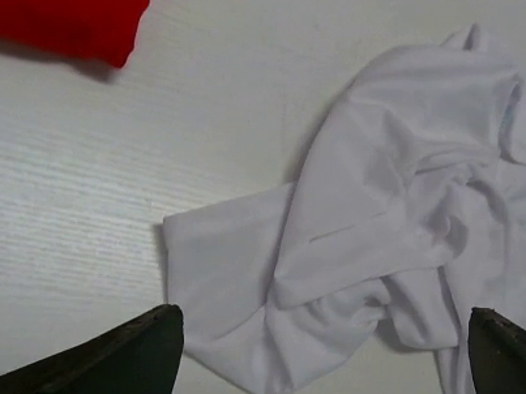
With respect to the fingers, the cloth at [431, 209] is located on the right.
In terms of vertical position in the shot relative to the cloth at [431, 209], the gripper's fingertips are further down.
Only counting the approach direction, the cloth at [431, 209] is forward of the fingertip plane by 0.173 m.
